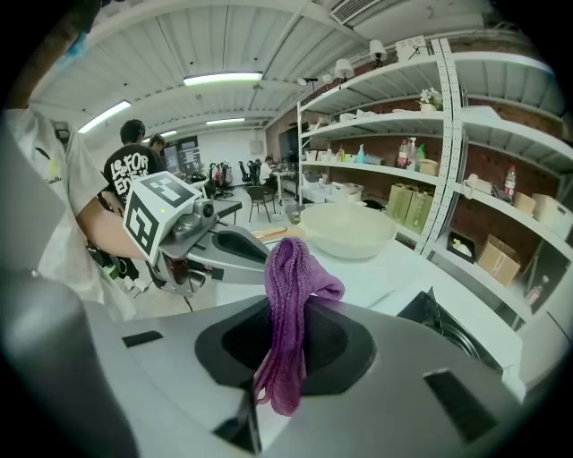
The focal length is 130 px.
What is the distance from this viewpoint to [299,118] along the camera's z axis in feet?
5.837

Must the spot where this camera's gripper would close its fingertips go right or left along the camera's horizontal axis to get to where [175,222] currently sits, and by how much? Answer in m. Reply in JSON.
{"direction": "left", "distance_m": 0.115}

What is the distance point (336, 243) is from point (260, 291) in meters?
0.208

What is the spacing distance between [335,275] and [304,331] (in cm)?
26.4

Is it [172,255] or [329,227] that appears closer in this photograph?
[172,255]

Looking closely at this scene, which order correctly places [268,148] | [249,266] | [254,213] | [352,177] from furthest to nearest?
[268,148] → [254,213] → [352,177] → [249,266]

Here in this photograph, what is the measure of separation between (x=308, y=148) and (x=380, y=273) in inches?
90.82

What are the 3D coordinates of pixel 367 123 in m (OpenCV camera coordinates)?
(0.729, -0.967, 0.939)

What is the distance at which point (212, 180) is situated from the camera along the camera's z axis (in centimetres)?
359.4

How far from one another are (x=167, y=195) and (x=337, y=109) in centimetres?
249.2

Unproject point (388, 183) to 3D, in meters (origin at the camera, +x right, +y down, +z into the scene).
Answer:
(1.287, -0.592, 1.451)

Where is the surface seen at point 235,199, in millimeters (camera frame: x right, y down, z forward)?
(-1615, -977, 4059)

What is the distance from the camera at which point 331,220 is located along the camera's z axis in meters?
0.525

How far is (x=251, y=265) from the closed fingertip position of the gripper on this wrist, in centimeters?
5.4

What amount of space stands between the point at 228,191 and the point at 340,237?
537.6 cm

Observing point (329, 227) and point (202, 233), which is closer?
point (202, 233)

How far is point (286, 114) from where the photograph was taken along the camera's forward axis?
3.380 metres

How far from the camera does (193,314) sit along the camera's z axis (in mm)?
55

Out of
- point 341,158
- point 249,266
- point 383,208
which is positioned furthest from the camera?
point 341,158

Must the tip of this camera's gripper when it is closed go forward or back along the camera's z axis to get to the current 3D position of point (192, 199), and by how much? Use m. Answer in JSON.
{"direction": "forward", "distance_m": 0.039}

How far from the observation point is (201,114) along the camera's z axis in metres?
3.159

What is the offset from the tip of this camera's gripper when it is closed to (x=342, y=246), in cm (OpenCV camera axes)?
(13.8, -1.4, 20.1)

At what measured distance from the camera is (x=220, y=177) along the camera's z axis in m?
4.063

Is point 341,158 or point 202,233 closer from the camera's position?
point 202,233

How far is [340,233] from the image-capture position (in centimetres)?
51.0

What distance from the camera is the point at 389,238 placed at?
35.5cm

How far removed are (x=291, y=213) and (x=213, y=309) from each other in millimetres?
2565
